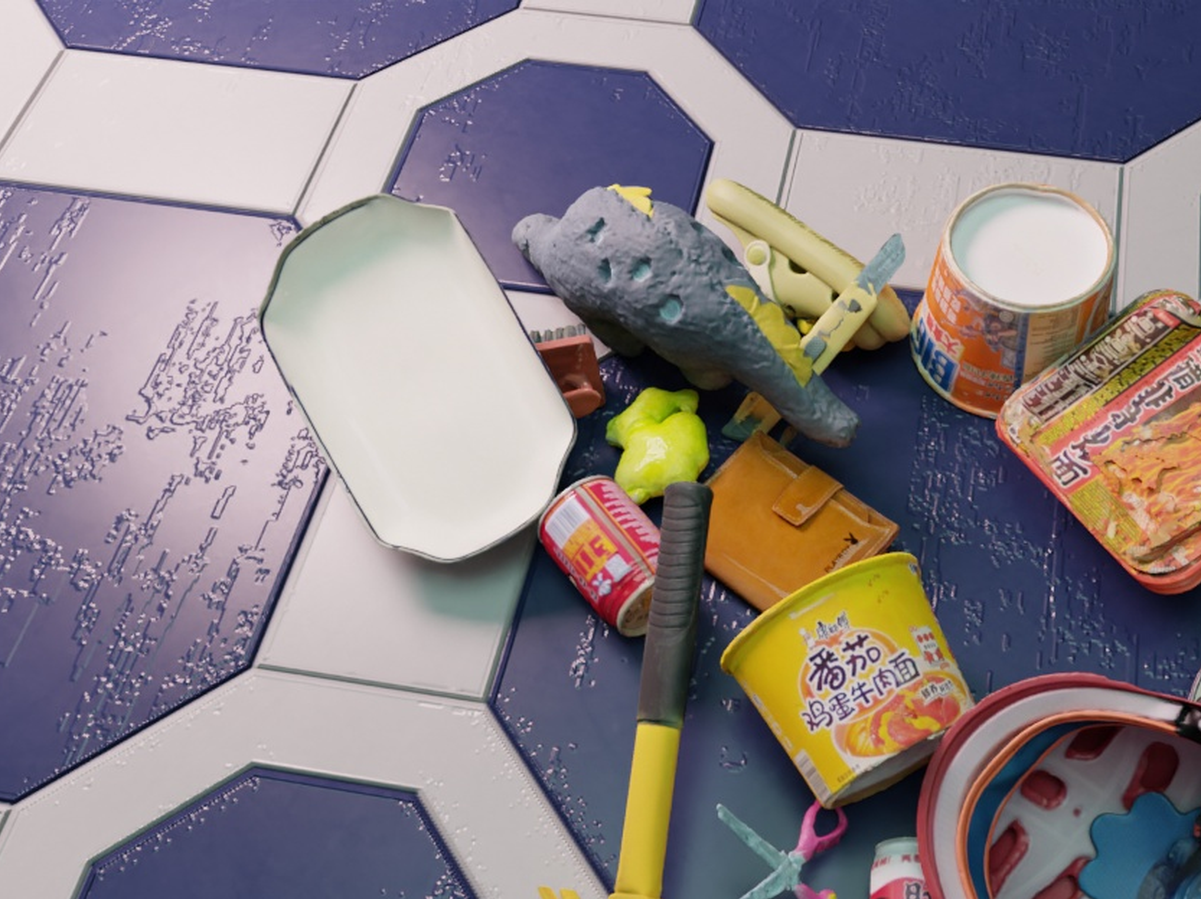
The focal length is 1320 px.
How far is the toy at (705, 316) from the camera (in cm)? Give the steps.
Edge pixels: (591, 188), (849, 446)
True size: about 25.8 cm
Size in pixels = sqrt((849 - 591)^2 + (446 - 188)^2) = 365 px
Distance from the camera = focal length * true size / size in pixels = 1320 * 25.8 / 365 = 93.3 cm
